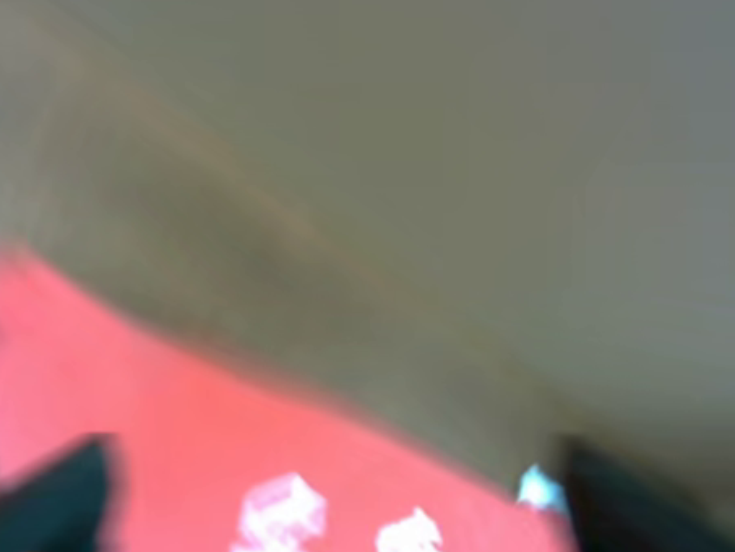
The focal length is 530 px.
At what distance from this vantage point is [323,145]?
43.2 cm

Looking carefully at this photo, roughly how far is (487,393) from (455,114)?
329 millimetres

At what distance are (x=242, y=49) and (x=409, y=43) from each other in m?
0.120

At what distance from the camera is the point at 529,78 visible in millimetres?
360

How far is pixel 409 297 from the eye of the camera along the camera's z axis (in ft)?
1.835

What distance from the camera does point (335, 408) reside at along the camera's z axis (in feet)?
1.409

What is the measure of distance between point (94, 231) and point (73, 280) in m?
0.039

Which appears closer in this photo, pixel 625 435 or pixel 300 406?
pixel 300 406

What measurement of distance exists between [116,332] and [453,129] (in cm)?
27.8

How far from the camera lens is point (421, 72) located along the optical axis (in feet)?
1.207

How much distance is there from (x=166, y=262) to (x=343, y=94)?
0.179 meters

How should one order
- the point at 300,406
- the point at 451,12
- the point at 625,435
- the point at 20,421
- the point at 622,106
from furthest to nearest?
the point at 625,435
the point at 300,406
the point at 622,106
the point at 451,12
the point at 20,421

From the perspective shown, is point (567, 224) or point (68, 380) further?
point (567, 224)

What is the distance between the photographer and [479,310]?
22.93 inches

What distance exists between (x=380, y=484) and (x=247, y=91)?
0.331 metres

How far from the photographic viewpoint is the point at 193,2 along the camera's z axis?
35.0cm

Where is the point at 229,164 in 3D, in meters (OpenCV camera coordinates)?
(-0.120, -0.097, 0.451)

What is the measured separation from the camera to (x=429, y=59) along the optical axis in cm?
35.9

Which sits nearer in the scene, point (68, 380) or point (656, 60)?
point (68, 380)

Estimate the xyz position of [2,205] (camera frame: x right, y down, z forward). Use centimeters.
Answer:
(-22.1, -4.3, 30.5)

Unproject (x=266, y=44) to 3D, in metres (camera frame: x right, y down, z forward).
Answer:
(-0.072, -0.164, 0.368)

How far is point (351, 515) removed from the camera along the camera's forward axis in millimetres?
399

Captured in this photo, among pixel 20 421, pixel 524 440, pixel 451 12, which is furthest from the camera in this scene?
pixel 524 440
